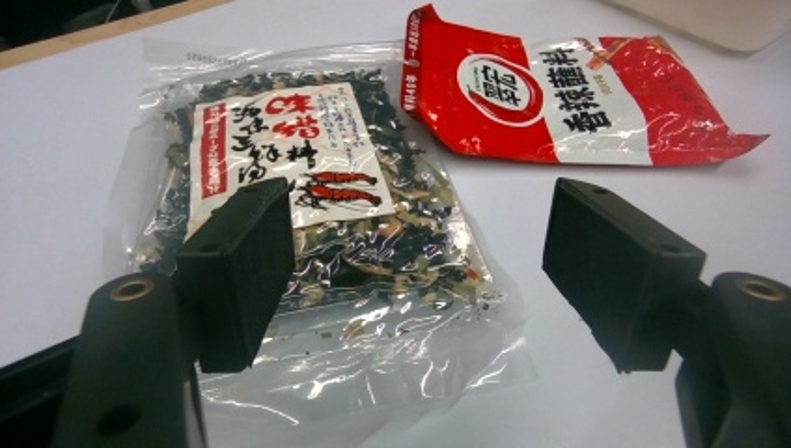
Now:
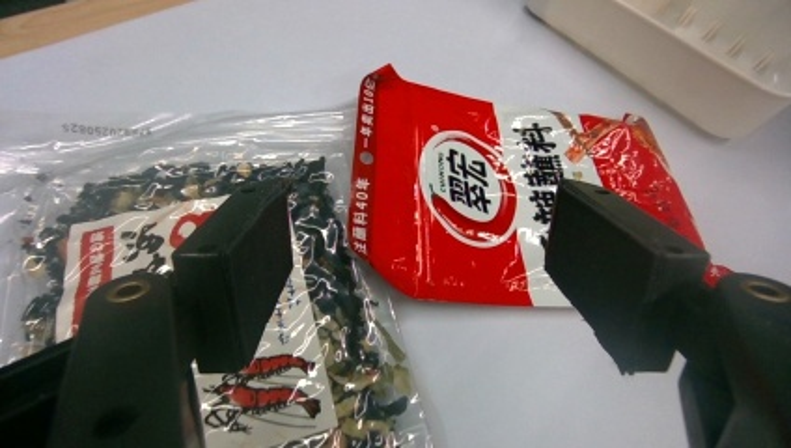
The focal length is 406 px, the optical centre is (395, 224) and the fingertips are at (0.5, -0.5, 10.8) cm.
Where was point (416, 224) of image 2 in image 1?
[456, 109]
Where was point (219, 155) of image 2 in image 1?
[298, 69]
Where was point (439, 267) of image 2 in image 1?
[477, 137]
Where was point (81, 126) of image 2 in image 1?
[199, 55]
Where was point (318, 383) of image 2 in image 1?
[379, 189]
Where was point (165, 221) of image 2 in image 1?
[262, 100]
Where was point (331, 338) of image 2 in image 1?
[389, 170]
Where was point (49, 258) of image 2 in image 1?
[181, 121]
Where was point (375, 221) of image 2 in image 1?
[422, 103]
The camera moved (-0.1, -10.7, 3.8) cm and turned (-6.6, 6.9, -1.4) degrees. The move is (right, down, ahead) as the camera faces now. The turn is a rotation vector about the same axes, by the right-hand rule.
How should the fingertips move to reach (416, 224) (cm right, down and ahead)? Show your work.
Same point in image 1: (456, 109)
Lens distortion: small
With the camera's turn undone = (456, 109) rotated by (6.6, -6.9, 1.4) degrees = (411, 59)
Disparity in y = 59 − 224 = -165 px
Pixels from centre = 59 − 224 = -165 px
Depth = (focal length × move down − pixels from centre × move ahead) / disparity = (406 × (-10.7) − (-165) × 3.8) / (-165) = (-4344.2 − (-627)) / (-165) = -3717.2 / (-165) = 22.5 cm
Right of the camera = (x − centre x) × depth / focal length = (416 − 395) × 22.5 / 406 = 1.2 cm
Down from the camera = (y − centre y) × depth / focal length = (224 − 224) × 22.5 / 406 = 0.0 cm
From the fingertips = (right, down, depth) − fingertips = (1.2, 0.0, 22.5) − (0.5, -0.5, 10.8) = (0.7, 0.5, 11.7) cm
Between the fingers? no
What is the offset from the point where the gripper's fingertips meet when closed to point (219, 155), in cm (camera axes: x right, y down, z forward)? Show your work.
Same point in image 1: (298, 69)
Lens distortion: small
With the camera's turn undone = (298, 69) rotated by (6.6, -6.9, 1.4) degrees = (242, 2)
Disparity in y = 2 − 155 = -153 px
Pixels from centre = 2 − 224 = -222 px
Depth = (focal length × move down − pixels from centre × move ahead) / disparity = (406 × (-10.7) − (-222) × 3.8) / (-153) = (-4344.2 − (-843.6)) / (-153) = -3500.6 / (-153) = 22.9 cm
Right of the camera = (x − centre x) × depth / focal length = (219 − 395) × 22.9 / 406 = -9.9 cm
Down from the camera = (y − centre y) × depth / focal length = (155 − 224) × 22.9 / 406 = -3.9 cm
From the fingertips = (right, down, depth) − fingertips = (-9.9, -3.9, 22.9) − (0.5, -0.5, 10.8) = (-10.4, -3.4, 12.1) cm
Between the fingers? no
